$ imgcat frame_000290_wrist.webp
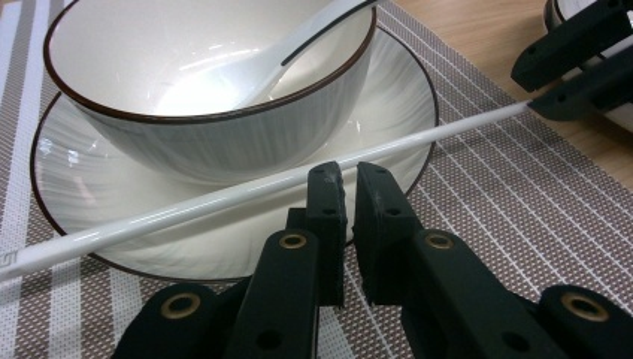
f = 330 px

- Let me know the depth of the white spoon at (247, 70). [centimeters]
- About 14.5cm.
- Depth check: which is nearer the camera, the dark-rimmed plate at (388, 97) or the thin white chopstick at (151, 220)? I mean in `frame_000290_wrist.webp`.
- Going with the thin white chopstick.
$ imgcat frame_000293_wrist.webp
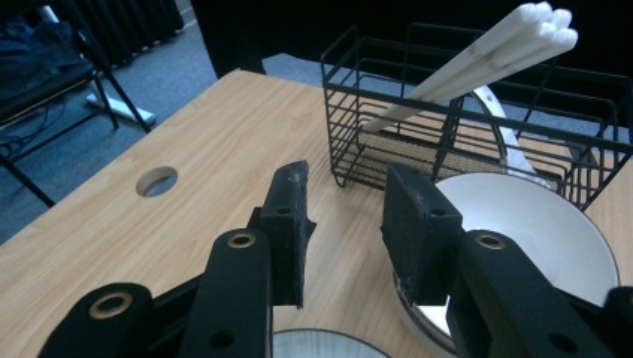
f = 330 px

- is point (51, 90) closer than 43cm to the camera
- No.
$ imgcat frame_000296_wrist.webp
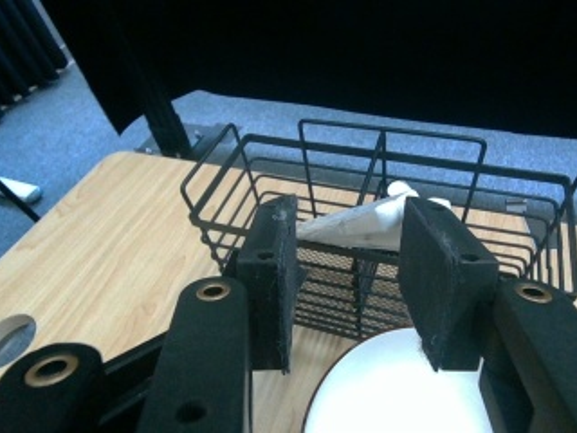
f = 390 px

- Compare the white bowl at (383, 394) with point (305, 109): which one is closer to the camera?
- The white bowl at (383, 394) is closer to the camera.
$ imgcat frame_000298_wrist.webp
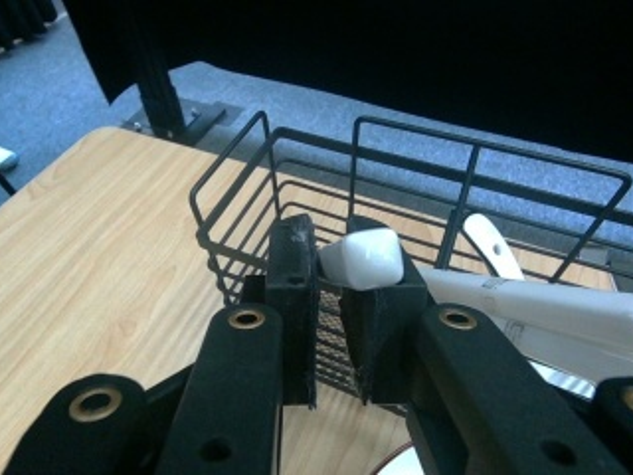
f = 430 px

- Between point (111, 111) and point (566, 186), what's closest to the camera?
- Should be point (566, 186).
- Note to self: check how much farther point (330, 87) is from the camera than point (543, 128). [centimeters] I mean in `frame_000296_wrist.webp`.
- Close to 21.0cm.
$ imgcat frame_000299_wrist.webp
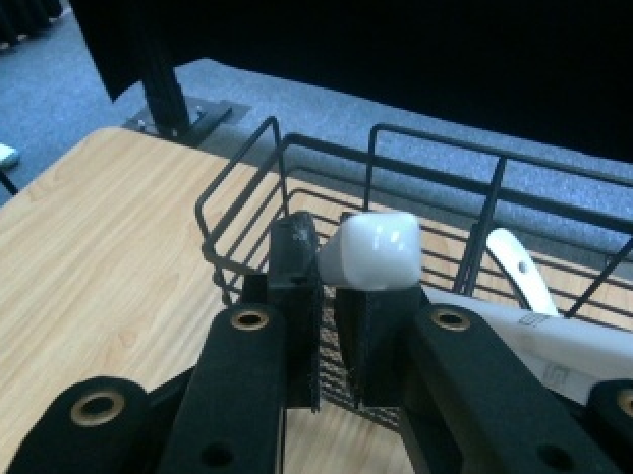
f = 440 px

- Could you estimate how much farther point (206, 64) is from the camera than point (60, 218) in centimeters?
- Looks like 136.6cm.
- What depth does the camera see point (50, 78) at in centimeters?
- 169.3cm from the camera.
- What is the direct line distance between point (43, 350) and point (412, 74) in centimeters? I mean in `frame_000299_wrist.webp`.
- Approximately 104.1cm.
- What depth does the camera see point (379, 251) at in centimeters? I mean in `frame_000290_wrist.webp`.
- About 7.6cm from the camera.
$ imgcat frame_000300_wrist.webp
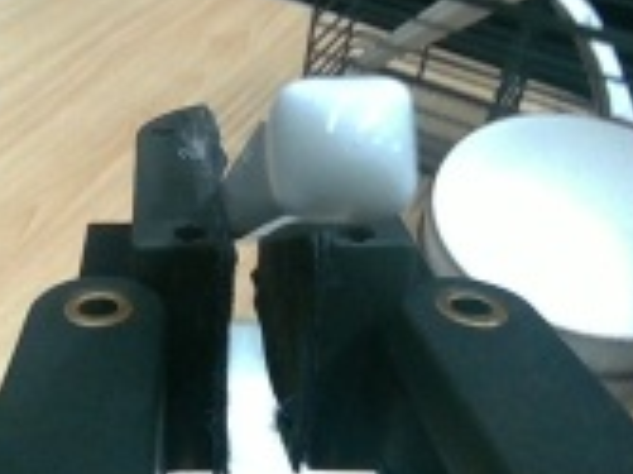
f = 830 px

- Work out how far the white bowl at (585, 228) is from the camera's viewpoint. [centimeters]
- Looks like 37.5cm.
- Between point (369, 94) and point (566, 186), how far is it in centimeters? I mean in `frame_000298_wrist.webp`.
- Roughly 61.5cm.
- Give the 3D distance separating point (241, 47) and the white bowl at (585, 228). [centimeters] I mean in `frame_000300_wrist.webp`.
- Estimated: 28.0cm.
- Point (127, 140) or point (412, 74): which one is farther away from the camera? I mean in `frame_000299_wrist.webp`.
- The farther one is point (412, 74).
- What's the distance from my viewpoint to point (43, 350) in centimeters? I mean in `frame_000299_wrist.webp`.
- It's 28.6cm away.
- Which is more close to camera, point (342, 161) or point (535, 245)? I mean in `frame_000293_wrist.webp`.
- That's point (535, 245).
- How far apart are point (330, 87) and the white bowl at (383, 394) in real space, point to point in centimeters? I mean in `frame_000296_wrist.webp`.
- About 114.7cm.
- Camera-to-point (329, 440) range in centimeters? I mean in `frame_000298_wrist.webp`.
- Depth: 25.0cm.
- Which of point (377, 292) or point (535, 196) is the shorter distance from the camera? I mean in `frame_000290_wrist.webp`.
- point (377, 292)
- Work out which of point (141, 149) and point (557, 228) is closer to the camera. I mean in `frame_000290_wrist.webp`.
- I'd say point (141, 149).
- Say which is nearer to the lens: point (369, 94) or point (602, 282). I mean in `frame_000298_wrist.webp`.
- point (602, 282)
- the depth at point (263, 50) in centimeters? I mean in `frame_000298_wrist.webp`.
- I'd estimate 125.8cm.
